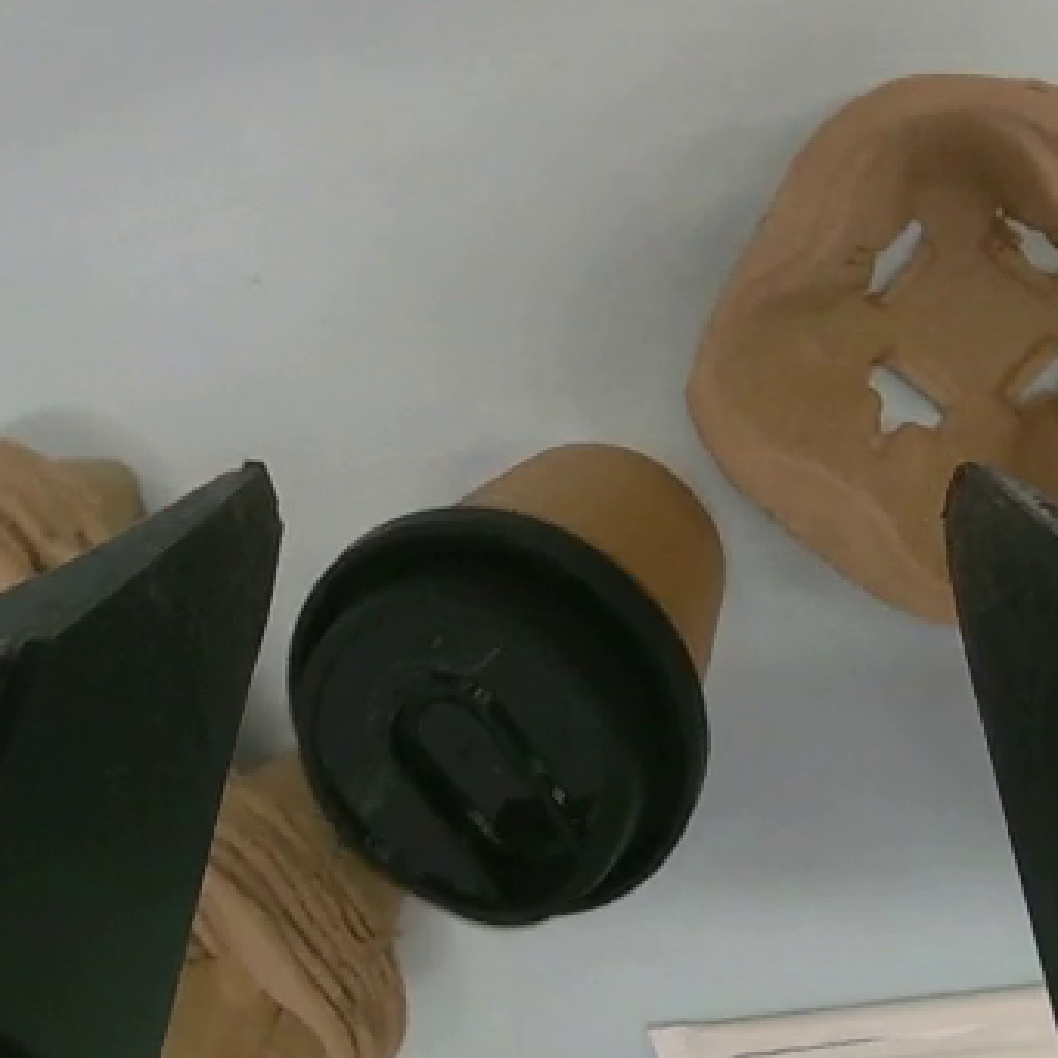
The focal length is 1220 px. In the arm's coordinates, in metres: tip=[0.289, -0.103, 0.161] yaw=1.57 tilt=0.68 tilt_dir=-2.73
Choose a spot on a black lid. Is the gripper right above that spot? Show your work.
Black lid: pixel (497, 693)
Where the gripper would land: (782, 303)
Offset right in the picture ~ -0.040 m
Offset up in the picture ~ -0.063 m
Picture right, in the arm's axes = (cos(yaw), sin(yaw)) = (cos(1.57), sin(1.57)) = (0.001, 1.000)
Picture up, in the arm's axes = (-sin(yaw), cos(yaw)) = (-1.000, 0.001)
Move = offset right * picture right + offset up * picture up = -0.040 * (0.001, 1.000) + (-0.063) * (-1.000, 0.001) = (0.063, -0.040) m
New position = tip + move = (0.289, -0.103) + (0.063, -0.040) = (0.352, -0.143) m
Length of the move = sqrt(0.063**2 + (-0.040)**2) = 0.075 m
Lined up (within 0.02 m)? 0.075 >= 0.02, so no
